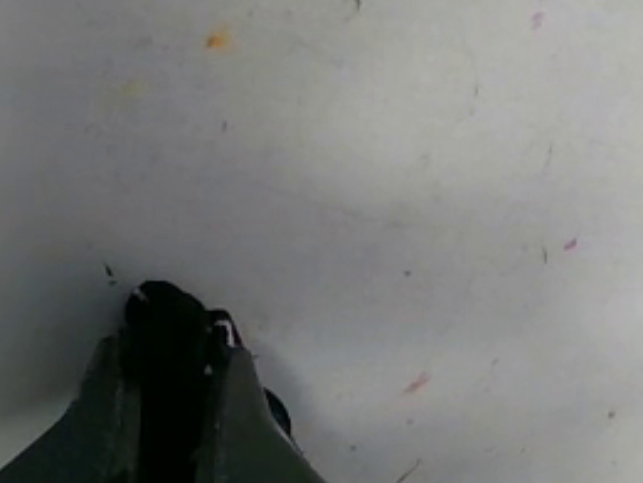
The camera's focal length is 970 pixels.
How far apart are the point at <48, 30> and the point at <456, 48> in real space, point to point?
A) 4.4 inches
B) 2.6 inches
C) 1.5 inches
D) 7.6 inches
B
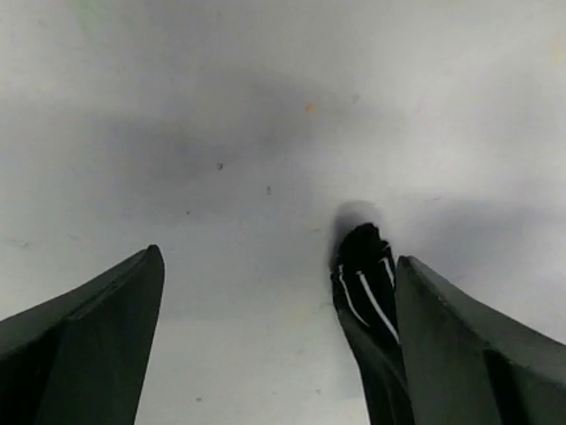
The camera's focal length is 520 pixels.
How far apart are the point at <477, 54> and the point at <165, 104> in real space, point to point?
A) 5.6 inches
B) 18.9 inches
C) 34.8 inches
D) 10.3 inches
A
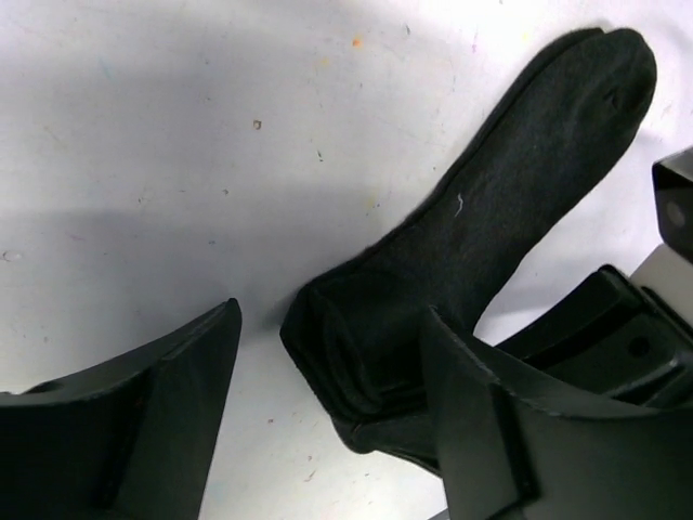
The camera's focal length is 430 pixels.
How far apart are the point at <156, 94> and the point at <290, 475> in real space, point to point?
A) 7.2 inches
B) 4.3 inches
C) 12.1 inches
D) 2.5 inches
A
